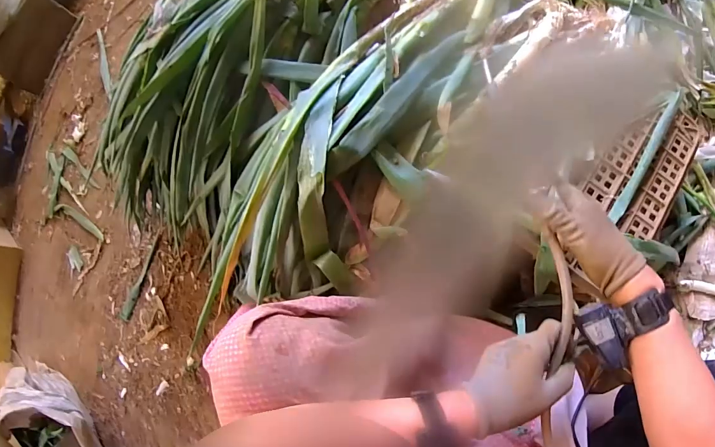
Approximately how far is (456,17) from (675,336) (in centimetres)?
53.0

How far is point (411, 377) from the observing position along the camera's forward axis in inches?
17.99

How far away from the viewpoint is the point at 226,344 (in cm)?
35.9

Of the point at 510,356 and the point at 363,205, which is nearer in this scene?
the point at 510,356

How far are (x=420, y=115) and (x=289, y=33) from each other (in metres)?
0.304

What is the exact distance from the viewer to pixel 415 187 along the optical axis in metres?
0.533

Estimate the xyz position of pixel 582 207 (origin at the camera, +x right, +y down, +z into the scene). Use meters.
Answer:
(0.233, -0.022, 0.362)

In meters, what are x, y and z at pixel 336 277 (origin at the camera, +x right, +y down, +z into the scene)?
(-0.031, 0.077, 0.567)

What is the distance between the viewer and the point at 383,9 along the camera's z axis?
0.687 meters

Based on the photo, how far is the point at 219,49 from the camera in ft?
1.924

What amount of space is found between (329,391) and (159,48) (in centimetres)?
68.7

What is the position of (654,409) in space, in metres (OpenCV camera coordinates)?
(0.272, 0.174, 0.258)

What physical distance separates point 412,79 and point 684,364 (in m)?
0.468

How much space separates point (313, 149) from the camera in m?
0.500

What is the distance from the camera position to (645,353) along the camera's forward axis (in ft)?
0.918

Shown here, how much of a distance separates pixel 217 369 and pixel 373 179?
315 mm

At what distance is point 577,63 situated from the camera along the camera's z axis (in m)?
0.533

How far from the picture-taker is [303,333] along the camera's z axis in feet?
1.232

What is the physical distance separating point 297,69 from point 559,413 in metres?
0.645
